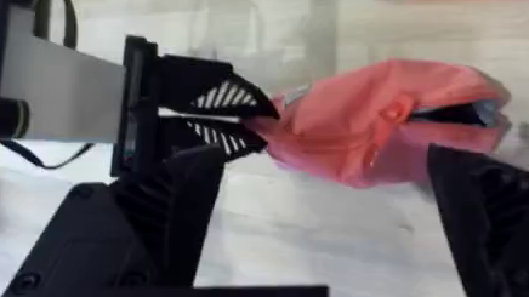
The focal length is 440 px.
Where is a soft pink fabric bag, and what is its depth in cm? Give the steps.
Position in the image: (350, 135)
Endpoints: (259, 135), (497, 111)
Apparent span = √((497 − 259)² + (135 − 111)²) = 239 px
Real span ≈ 18.6 cm
Depth = focal length × real span / apparent span = 440 × 18.6 / 239 = 34.2 cm
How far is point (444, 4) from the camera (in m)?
0.38
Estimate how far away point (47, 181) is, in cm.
65.5
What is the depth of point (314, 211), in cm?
44.3
